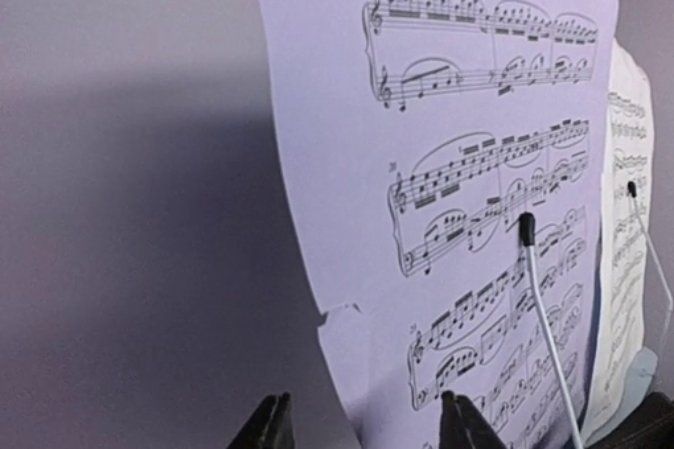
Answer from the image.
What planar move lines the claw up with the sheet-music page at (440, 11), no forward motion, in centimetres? 2.1 to the right / 8.0 up
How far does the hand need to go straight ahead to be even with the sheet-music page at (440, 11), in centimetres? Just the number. 6.9
